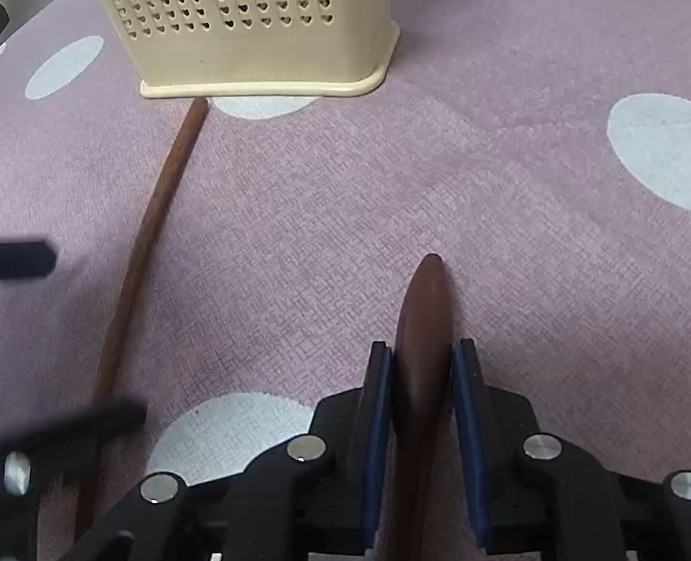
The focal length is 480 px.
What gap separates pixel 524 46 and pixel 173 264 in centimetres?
18.1

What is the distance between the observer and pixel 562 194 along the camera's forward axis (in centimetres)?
15.0

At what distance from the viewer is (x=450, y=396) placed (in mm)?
118

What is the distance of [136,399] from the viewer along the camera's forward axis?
0.460 feet

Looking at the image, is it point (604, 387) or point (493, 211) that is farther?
point (493, 211)

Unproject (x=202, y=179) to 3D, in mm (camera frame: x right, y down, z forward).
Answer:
(-58, -39, 184)

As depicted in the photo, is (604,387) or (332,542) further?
(604,387)

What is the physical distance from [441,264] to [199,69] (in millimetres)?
149

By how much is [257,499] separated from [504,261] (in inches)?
4.09

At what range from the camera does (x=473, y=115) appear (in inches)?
6.95

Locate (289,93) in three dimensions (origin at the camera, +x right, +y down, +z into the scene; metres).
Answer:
(-0.026, -0.081, 0.200)

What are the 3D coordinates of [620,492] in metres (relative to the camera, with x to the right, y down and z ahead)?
(0.044, 0.037, 0.066)

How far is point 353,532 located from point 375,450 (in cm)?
1.8

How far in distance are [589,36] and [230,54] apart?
174 mm

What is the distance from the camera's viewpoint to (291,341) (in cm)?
14.1

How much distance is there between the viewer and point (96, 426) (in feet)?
0.367

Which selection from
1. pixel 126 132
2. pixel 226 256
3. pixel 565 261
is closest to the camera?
pixel 565 261

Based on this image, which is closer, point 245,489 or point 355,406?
point 245,489

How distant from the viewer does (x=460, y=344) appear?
0.114 metres

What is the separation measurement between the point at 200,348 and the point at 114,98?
0.172 meters

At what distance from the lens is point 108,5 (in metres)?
0.178

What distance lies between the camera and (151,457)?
0.426 ft

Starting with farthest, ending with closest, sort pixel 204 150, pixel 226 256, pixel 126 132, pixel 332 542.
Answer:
pixel 126 132
pixel 204 150
pixel 226 256
pixel 332 542
